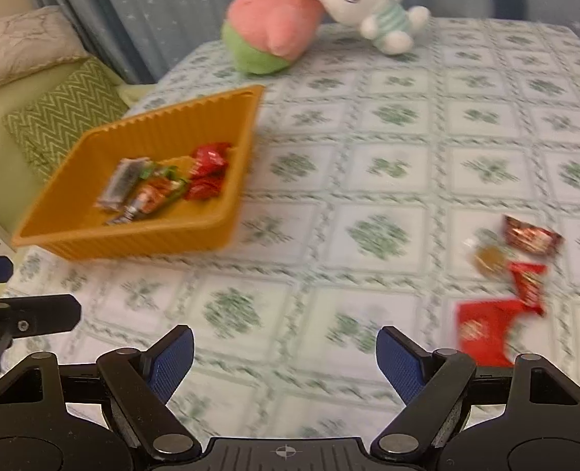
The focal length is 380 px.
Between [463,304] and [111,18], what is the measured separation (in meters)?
1.48

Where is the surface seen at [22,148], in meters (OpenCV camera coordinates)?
(-0.917, -0.303, 1.070)

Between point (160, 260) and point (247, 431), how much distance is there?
193 millimetres

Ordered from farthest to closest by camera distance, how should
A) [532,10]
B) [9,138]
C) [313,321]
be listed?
[9,138]
[532,10]
[313,321]

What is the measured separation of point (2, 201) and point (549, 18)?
1.64 meters

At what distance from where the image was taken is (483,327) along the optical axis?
214 mm

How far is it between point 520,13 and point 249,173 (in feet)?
2.19

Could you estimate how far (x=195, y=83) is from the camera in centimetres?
62.7

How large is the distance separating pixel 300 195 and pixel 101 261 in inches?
8.79

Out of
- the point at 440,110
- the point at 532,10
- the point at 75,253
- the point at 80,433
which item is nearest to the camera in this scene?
the point at 80,433

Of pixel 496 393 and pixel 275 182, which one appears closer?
pixel 496 393

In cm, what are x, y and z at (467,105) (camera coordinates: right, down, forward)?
(20.7, -15.1, 39.7)

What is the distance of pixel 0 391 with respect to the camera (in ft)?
0.20

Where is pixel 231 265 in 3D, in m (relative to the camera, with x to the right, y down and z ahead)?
(-0.051, 0.026, 0.333)

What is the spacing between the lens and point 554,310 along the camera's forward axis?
22.6 cm

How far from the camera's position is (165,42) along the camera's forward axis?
46.45 inches

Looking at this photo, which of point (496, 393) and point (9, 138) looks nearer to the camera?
point (496, 393)

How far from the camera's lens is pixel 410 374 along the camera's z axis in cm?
10.1

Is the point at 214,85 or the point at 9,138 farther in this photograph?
the point at 9,138

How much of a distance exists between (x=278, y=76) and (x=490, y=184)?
1.213 ft

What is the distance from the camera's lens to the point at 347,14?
47.9 cm

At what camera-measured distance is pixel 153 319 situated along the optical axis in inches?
12.32

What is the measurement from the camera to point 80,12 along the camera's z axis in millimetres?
1117
